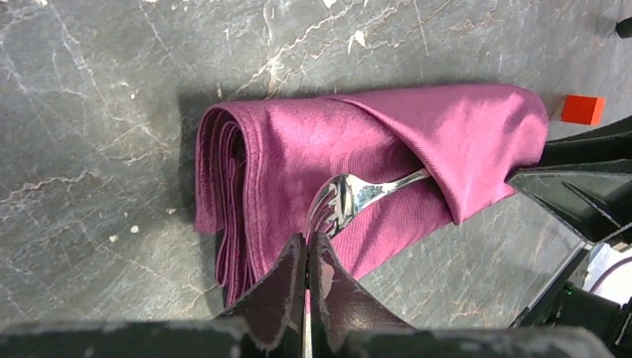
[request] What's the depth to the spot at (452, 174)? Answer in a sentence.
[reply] The spot at (452, 174) is at a depth of 239 mm.
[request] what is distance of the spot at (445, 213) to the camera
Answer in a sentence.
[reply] Seen from the camera, the spot at (445, 213) lies at a depth of 267 mm.
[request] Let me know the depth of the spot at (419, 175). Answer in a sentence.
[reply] The distance between the lens and the spot at (419, 175) is 232 mm.
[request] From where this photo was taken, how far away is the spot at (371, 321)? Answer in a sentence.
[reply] The camera's distance to the spot at (371, 321) comes out to 76 mm.
